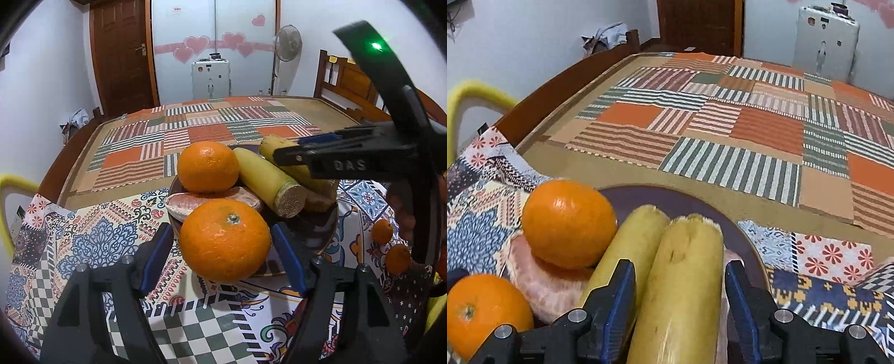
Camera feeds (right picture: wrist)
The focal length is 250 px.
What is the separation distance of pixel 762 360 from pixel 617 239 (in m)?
0.113

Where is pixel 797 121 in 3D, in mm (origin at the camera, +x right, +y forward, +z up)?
(354, 641, 176)

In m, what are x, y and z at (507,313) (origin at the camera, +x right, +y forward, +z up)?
(-0.090, 0.104, -0.069)

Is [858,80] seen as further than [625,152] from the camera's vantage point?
Yes

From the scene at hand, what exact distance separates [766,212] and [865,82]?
5.776ft

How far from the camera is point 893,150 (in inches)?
21.52

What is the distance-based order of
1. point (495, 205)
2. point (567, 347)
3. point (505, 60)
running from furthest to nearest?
1. point (505, 60)
2. point (495, 205)
3. point (567, 347)

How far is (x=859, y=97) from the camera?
0.784 meters

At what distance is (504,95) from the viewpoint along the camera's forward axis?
1.108 meters

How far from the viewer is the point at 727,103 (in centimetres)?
72.5

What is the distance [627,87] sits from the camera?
2.843 feet

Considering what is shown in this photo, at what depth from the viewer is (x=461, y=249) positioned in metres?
0.211

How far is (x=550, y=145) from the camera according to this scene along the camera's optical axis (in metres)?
0.661

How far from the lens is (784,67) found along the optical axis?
3.132ft

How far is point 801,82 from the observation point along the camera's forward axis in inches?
33.26

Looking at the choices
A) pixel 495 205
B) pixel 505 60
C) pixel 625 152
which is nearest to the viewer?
pixel 495 205

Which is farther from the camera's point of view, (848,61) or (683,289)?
(848,61)

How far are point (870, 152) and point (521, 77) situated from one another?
164.5cm

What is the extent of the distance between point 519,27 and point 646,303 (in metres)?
1.597

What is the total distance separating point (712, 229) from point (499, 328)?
0.368ft

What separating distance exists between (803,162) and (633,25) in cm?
227.2

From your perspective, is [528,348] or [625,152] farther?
[625,152]

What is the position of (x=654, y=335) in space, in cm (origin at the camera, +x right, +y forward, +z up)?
(-0.7, 8.7, -6.0)
